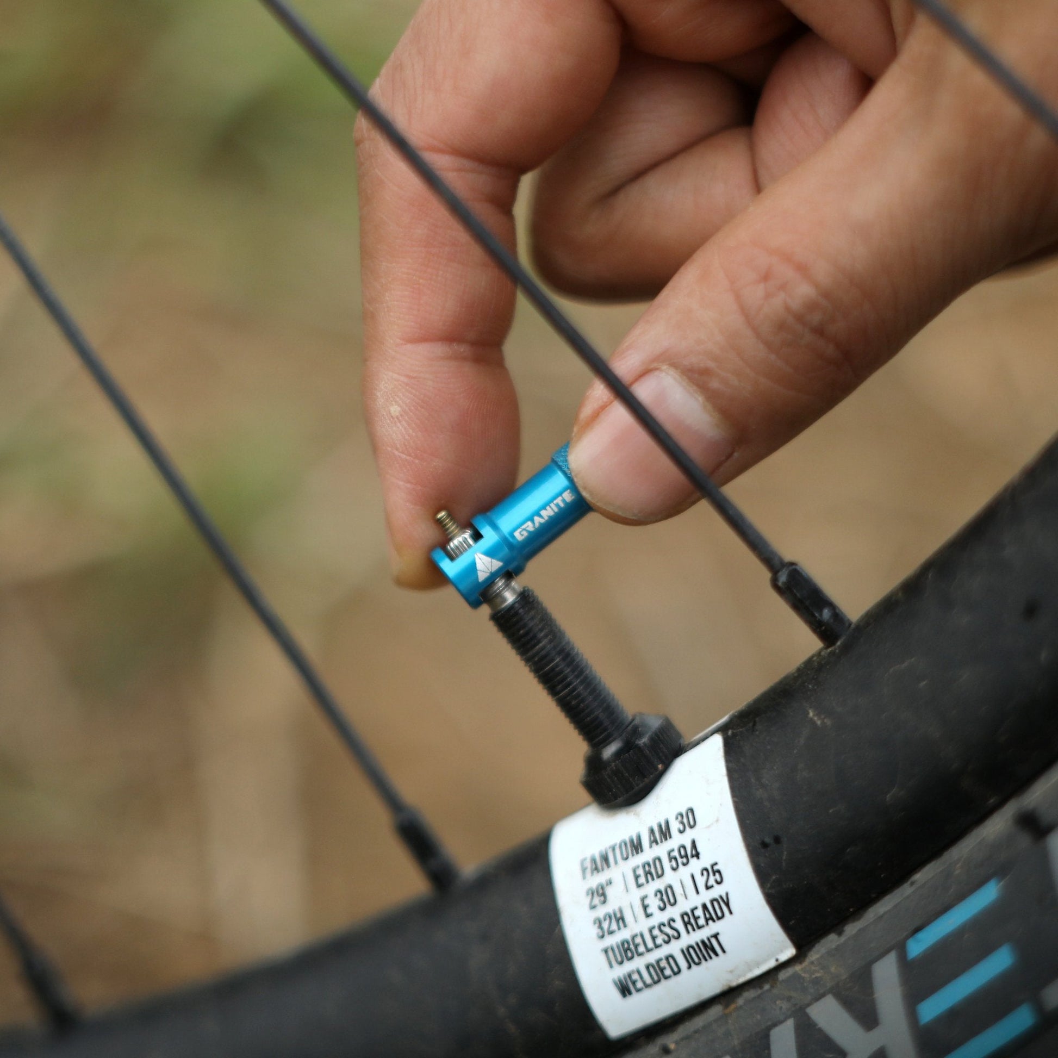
With the gripper opened to 5.9 centimeters, will the white rim sticker near column 663, row 897 fit between the fingers? Answer yes or no.
=> Yes.
Please tell me the depth of the white rim sticker near column 663, row 897 as seen from the camera. In centimetres, please.
=> 21.1 centimeters.
